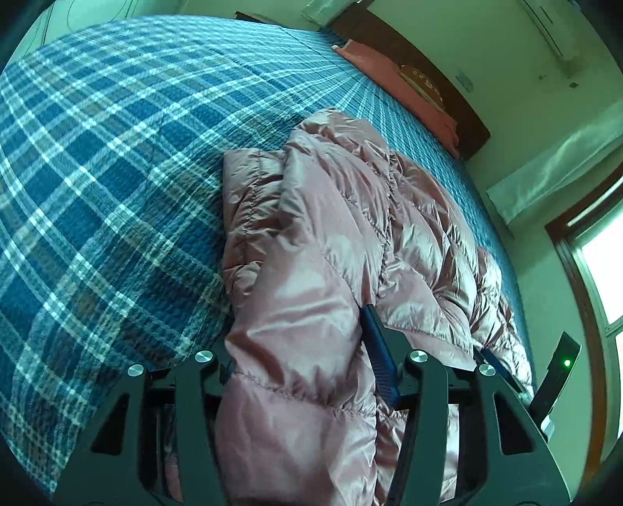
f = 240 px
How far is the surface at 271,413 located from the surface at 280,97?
Approx. 12in.
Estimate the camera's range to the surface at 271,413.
Approx. 3in.
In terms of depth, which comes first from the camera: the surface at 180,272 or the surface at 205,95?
The surface at 180,272.
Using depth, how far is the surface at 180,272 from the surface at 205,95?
Approx. 7in.
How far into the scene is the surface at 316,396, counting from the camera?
Approx. 3in.
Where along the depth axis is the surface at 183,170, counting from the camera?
Approx. 5in.
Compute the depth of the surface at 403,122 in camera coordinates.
Approx. 27in.
